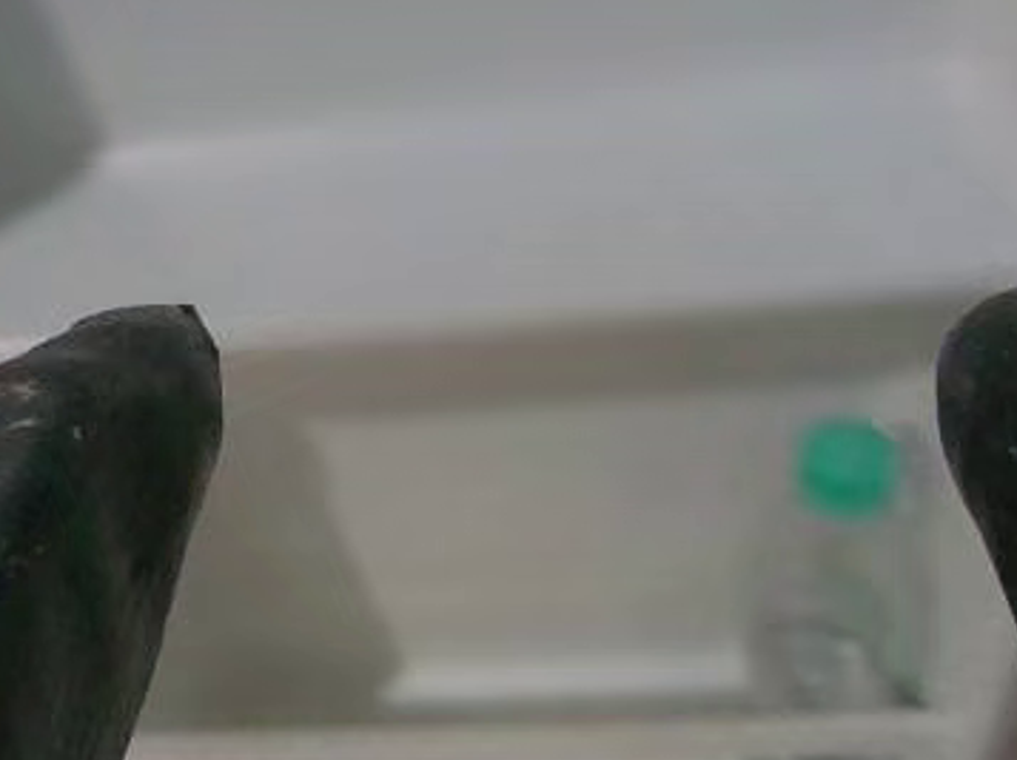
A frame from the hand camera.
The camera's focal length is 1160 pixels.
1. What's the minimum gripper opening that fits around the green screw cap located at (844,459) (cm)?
It measures about 2.8 cm.
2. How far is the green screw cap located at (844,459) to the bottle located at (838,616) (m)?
It comes to 0.080 m.
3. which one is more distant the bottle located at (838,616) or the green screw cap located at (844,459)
The bottle lies farther out.
